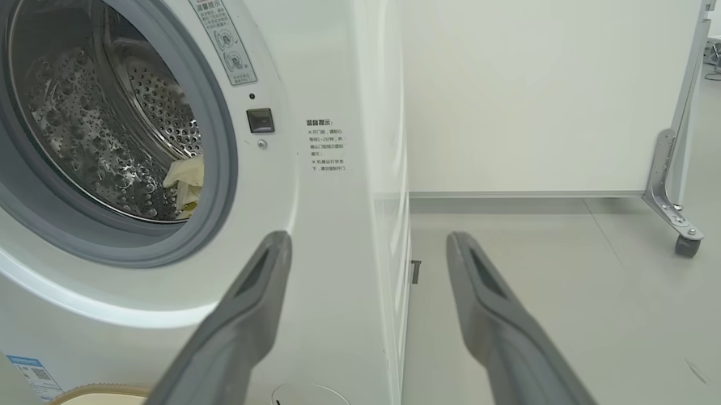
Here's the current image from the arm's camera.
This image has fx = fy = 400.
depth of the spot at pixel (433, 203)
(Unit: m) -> Approximately 1.191 m
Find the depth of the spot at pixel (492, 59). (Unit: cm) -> Approximately 87.6 cm
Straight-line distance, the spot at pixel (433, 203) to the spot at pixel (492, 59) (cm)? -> Approximately 44.4 cm
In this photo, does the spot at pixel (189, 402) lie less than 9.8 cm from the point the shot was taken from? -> Yes
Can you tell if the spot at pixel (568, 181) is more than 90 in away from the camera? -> No
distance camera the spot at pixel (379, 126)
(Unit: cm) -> Approximately 36.8 cm
